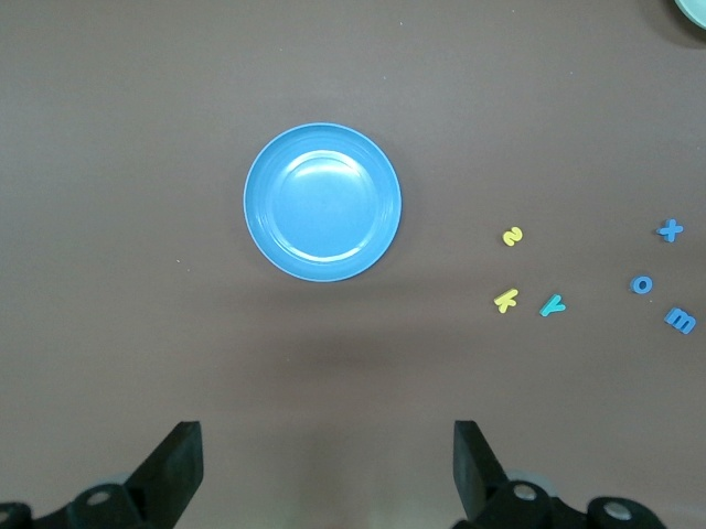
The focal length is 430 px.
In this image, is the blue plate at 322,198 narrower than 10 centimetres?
No.

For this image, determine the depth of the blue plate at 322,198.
55.3 centimetres.

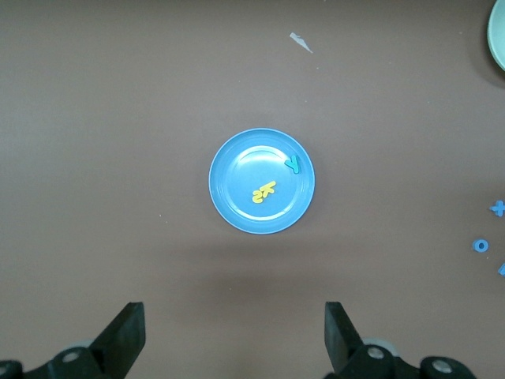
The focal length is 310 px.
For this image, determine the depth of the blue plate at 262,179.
59.0 centimetres.

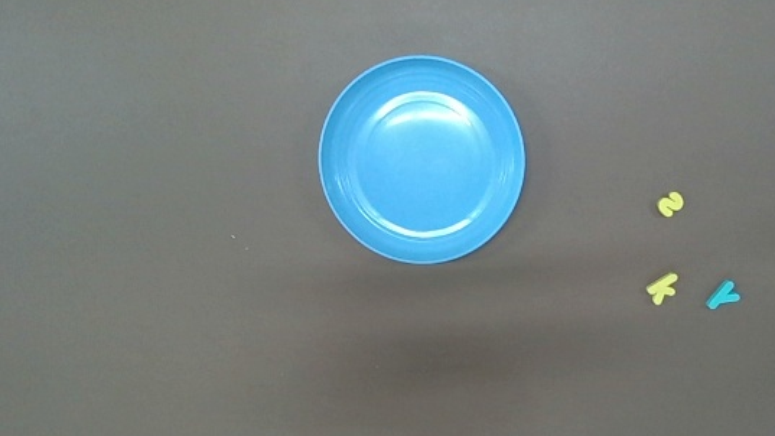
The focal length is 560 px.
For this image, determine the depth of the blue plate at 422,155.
55.3 centimetres.

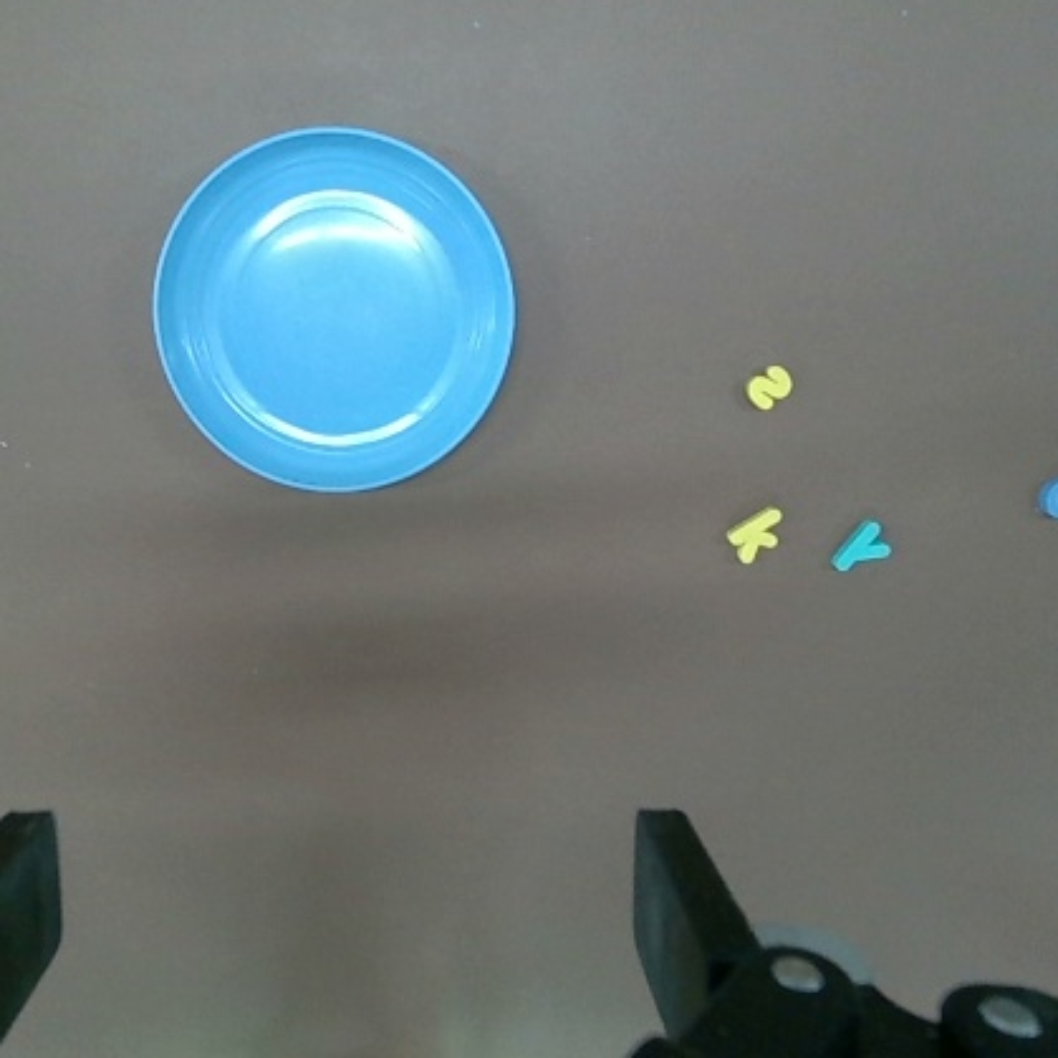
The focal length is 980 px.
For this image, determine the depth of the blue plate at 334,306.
55.3 centimetres.

